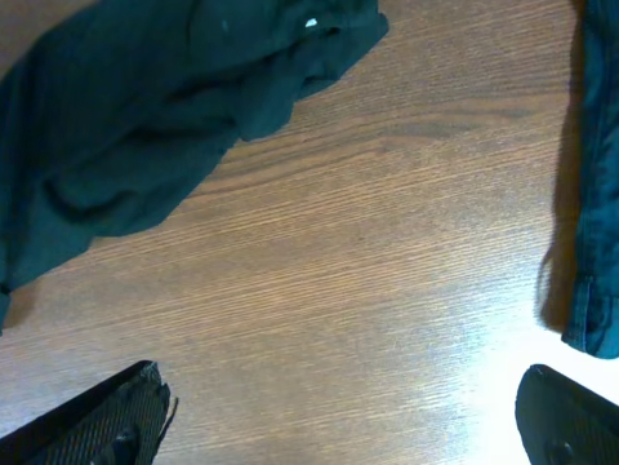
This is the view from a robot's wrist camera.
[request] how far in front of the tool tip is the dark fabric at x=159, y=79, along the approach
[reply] Approx. 21.7 centimetres.
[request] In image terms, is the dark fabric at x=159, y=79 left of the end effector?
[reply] Yes.
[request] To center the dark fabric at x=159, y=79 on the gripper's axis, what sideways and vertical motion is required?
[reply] 12.0 centimetres to the left; 4.8 centimetres up.
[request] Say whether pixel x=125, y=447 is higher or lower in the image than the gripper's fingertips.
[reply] Lower.
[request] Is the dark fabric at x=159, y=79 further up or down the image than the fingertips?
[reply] Up.
